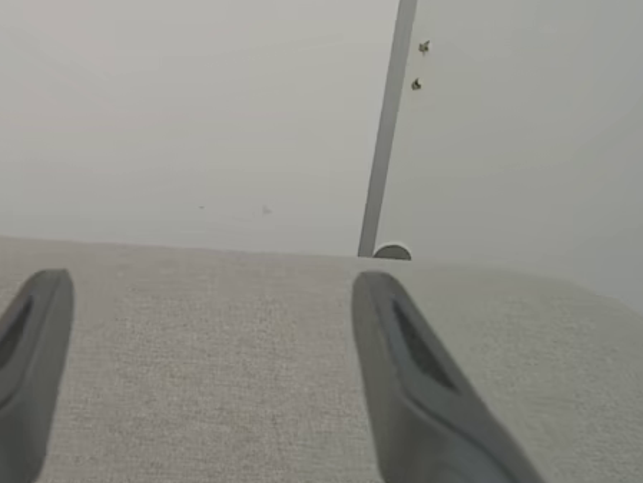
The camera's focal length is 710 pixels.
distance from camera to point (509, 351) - 426 mm.
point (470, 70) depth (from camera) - 736 mm.
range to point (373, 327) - 100 mm.
